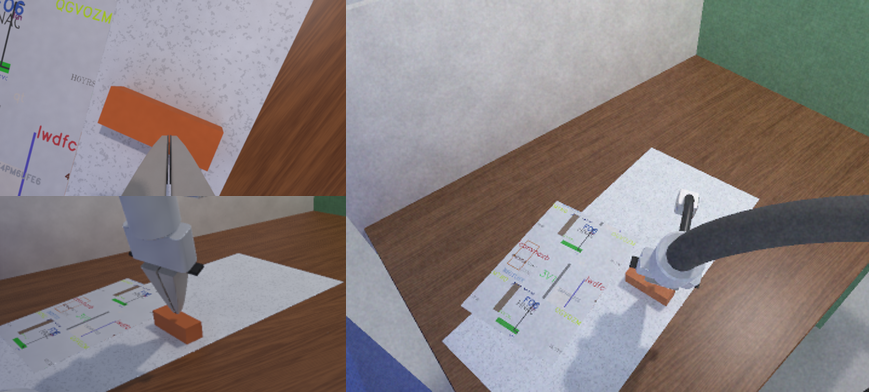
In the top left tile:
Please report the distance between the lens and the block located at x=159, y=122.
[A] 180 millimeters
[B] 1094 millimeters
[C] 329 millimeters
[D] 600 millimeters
A
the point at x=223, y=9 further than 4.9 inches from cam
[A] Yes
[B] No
A
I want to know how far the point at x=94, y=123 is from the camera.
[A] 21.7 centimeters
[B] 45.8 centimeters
A
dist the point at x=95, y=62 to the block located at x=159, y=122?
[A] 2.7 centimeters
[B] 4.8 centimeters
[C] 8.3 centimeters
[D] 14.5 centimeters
C
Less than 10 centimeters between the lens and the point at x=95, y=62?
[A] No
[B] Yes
A
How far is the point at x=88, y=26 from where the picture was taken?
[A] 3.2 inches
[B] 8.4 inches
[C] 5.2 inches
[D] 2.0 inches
B
